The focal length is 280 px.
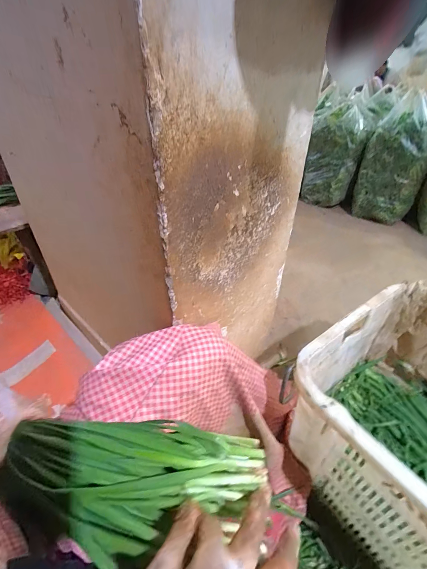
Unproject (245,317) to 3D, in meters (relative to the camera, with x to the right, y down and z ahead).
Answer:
(0.072, 0.075, 0.646)

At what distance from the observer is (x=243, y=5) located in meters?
0.287

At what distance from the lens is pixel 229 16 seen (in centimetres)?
27.8

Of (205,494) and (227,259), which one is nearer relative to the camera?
(205,494)

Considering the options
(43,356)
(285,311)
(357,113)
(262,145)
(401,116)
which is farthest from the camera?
(357,113)

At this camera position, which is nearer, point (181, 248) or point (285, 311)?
point (181, 248)

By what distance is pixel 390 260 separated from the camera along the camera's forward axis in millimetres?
1332

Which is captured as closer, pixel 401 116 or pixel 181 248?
pixel 181 248

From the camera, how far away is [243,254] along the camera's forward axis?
510mm

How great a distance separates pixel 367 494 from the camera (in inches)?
17.94

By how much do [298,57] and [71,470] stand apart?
0.577m

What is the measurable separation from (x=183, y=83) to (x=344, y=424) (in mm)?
484

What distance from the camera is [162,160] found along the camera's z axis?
289 mm

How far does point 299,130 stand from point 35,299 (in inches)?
43.11

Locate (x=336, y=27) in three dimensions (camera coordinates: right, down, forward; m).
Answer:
(0.258, -0.542, 0.582)

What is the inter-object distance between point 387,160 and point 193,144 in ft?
4.941

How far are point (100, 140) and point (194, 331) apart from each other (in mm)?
290

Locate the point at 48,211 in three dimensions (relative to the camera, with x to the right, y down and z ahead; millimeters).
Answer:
(-435, -193, 719)

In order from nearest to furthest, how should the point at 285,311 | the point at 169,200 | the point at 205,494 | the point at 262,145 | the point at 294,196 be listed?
the point at 205,494 < the point at 169,200 < the point at 262,145 < the point at 294,196 < the point at 285,311

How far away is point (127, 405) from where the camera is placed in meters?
0.372

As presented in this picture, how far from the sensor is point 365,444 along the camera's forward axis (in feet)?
1.331

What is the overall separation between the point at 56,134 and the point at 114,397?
1.436 feet

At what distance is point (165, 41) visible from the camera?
0.240 m
